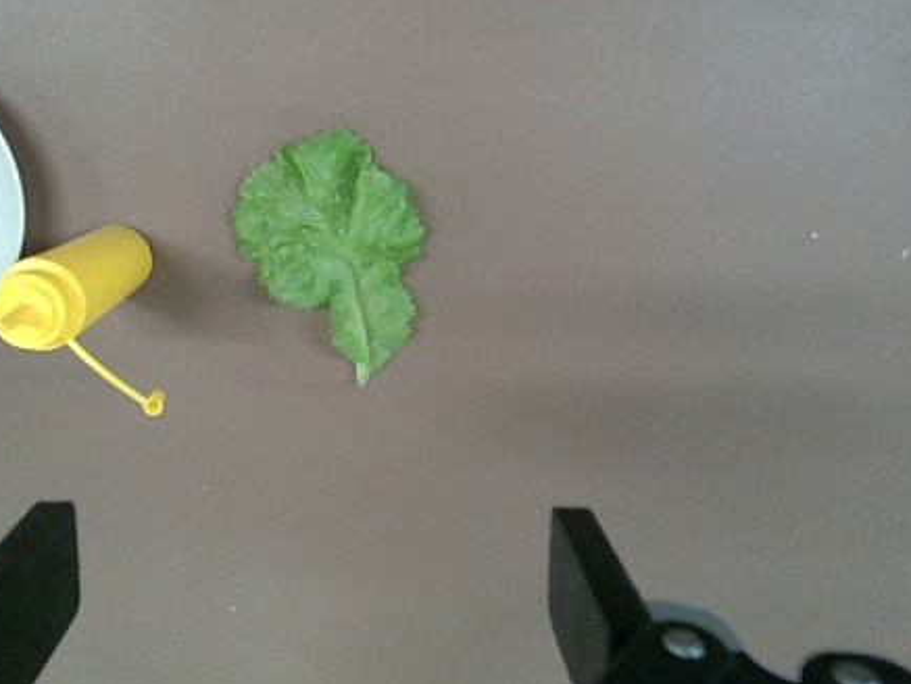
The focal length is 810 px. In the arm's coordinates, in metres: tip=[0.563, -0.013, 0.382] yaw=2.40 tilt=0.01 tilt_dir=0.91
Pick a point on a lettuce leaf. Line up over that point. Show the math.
Lettuce leaf: at (330, 228)
Where the gripper would land: (351, 251)
Gap right in the image: about -0.014 m
Gap up in the image: about 0.015 m
Image right, in the arm's axes = (cos(yaw), sin(yaw)) = (cos(2.40), sin(2.40)) = (-0.737, 0.675)
Image up, in the arm's axes = (-sin(yaw), cos(yaw)) = (-0.675, -0.737)
Move = gap right * image right + gap up * image up = -0.014 * (-0.737, 0.675) + 0.015 * (-0.675, -0.737) = (0.000, -0.021) m
Target = tip + move = (0.563, -0.013) + (0.000, -0.021) = (0.563, -0.034) m
Distance to move = sqrt(0.000^2 + (-0.021)^2) = 0.021 m
Lined up before moving (within 0.02 m)? 0.021 >= 0.02, so no
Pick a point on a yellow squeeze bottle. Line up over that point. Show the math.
Yellow squeeze bottle: at (61, 290)
Where the gripper would land: (351, 251)
Gap right in the image: about -0.141 m
Gap up in the image: about 0.003 m
Image right, in the arm's axes = (cos(yaw), sin(yaw)) = (cos(2.40), sin(2.40)) = (-0.737, 0.675)
Image up, in the arm's axes = (-sin(yaw), cos(yaw)) = (-0.675, -0.737)
Move = gap right * image right + gap up * image up = -0.141 * (-0.737, 0.675) + 0.003 * (-0.675, -0.737) = (0.102, -0.097) m
Target = tip + move = (0.563, -0.013) + (0.102, -0.097) = (0.665, -0.110) m
Distance to move = sqrt(0.102^2 + (-0.097)^2) = 0.141 m
Lined up before moving (within 0.02 m)? 0.141 >= 0.02, so no
